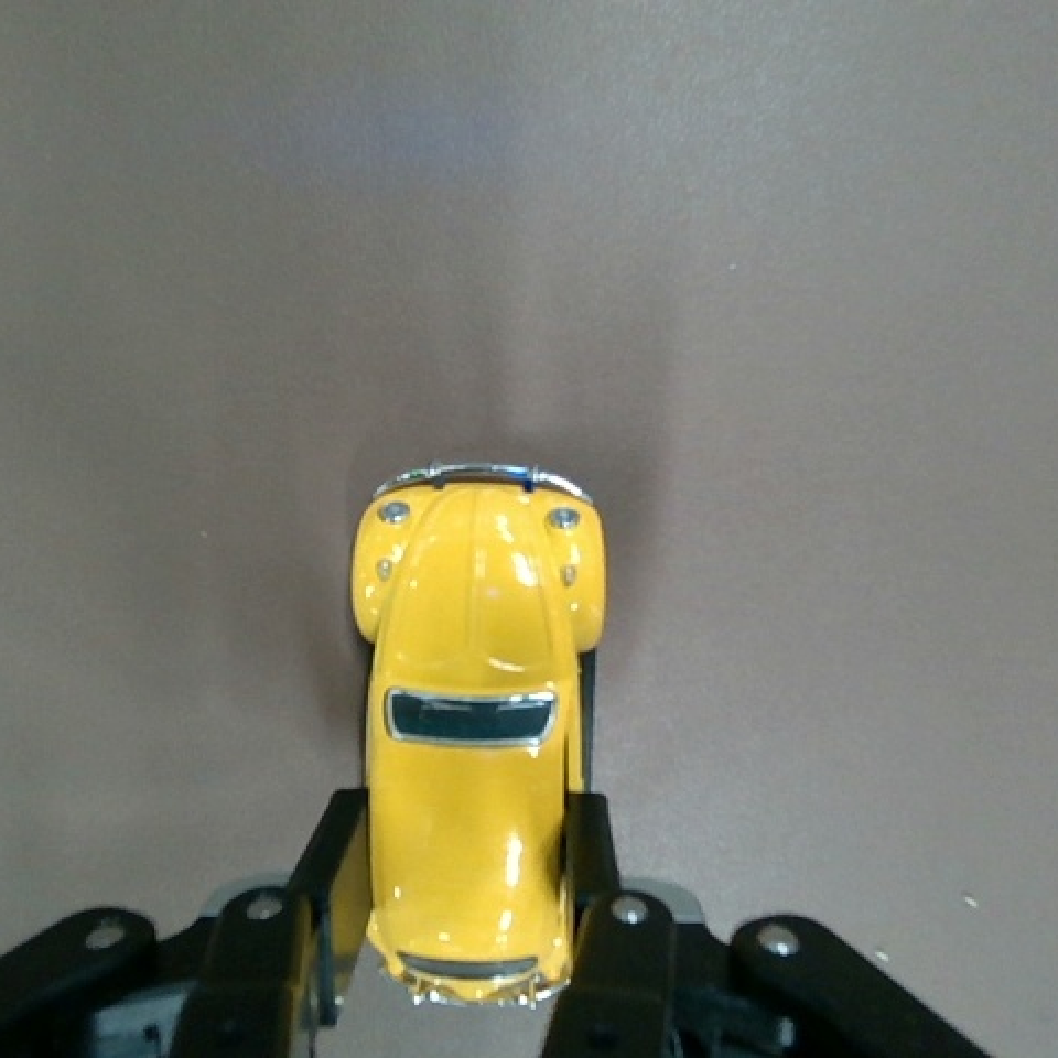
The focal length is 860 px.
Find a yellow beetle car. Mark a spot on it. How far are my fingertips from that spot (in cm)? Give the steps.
Where the fingertips would meet: pixel (473, 843), depth ≈ 16.4 cm
Yellow beetle car: pixel (477, 556), depth ≈ 14.6 cm
Forward = object depth − fingertip depth = 14.6 − 16.4 = -1.8 cm
Right of the fingertips ≈ 0.2 cm
Down from the fingertips ≈ -5.6 cm
Straight-line distance = √(forward² + right² + down²) = √((-1.8)² + 0.2² + (-5.6)²) = 5.9 cm
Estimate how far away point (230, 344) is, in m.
0.162
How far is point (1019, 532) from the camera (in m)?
0.176
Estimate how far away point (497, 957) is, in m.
0.149
